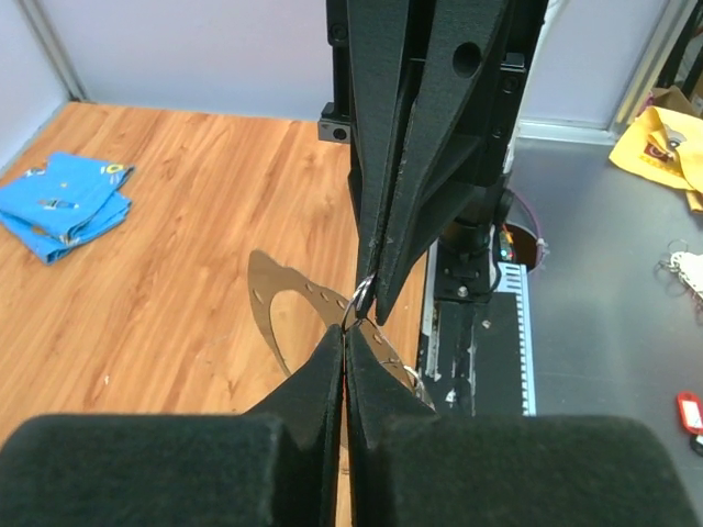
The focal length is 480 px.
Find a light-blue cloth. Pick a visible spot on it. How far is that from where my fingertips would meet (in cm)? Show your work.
Where the fingertips would meet: at (342, 327), depth ≈ 14.9 cm
Light-blue cloth: at (59, 208), depth ≈ 69.7 cm
Forward = object depth - fingertip depth = 69.7 - 14.9 = 54.8 cm
Right of the fingertips ≈ -42.1 cm
Down from the fingertips ≈ -10.8 cm
Total distance = √(forward² + right² + down²) = √(54.8² + (-42.1)² + (-10.8)²) = 69.9 cm
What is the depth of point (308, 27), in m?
0.769
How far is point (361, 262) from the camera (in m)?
0.145
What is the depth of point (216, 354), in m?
0.568
